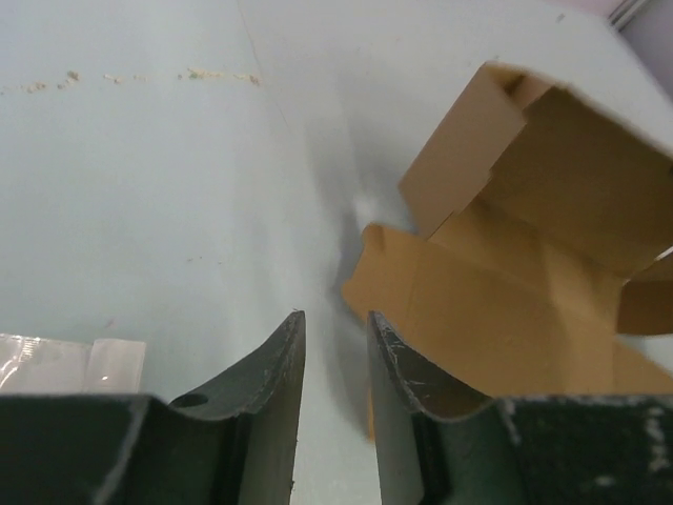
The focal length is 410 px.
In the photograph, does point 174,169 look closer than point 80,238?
No

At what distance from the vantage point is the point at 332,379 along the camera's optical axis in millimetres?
227

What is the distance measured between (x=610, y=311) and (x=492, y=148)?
203 mm

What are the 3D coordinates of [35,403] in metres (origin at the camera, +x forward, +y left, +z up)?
(0.033, 0.025, -0.012)

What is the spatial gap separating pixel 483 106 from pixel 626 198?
14.6 centimetres

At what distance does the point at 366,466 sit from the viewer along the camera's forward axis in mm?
212

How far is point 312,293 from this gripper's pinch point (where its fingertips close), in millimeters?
99

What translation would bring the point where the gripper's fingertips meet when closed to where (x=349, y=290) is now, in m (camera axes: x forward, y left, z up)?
(0.104, -0.006, -0.002)

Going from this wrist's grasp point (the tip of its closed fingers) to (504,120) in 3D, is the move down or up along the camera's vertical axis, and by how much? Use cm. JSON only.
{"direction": "up", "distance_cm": 9.1}

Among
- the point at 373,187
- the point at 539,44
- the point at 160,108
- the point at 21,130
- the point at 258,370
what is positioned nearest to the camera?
the point at 258,370

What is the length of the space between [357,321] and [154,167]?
0.509ft

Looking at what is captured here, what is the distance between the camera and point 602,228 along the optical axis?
0.318 metres

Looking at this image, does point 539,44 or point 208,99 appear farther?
point 539,44

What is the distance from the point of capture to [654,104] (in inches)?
23.77

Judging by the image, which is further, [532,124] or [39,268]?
[532,124]

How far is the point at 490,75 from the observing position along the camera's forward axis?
0.223 metres

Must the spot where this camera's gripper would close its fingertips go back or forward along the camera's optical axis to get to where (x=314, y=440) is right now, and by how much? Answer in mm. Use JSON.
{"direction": "forward", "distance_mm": 59}

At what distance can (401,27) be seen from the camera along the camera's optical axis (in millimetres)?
431

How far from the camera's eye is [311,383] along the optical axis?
0.727ft

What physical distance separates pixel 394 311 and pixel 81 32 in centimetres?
28.3

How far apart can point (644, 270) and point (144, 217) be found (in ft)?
1.246

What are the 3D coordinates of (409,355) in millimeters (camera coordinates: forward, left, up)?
(99, -16, -23)

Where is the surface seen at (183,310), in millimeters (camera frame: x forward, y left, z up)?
(214, 84, -27)

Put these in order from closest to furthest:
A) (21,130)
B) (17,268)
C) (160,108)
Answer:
(17,268) → (21,130) → (160,108)

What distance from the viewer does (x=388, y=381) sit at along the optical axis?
0.275 feet

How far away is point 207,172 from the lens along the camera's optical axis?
0.259 m

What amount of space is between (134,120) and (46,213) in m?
0.082
